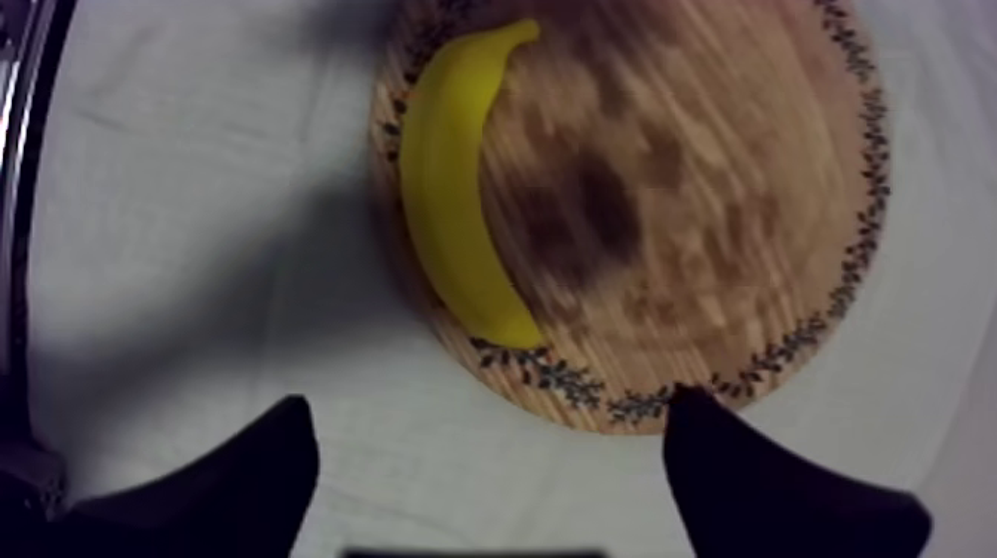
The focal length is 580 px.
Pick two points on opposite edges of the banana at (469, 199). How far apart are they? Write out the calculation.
Physical span ≈ 12.4 cm
Endpoints: (468, 35), (471, 335)
Span in the image = sqrt((471 - 468)^2 + (335 - 35)^2) = 300 px
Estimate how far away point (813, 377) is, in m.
0.331
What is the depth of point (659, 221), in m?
0.279
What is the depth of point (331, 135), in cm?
24.0
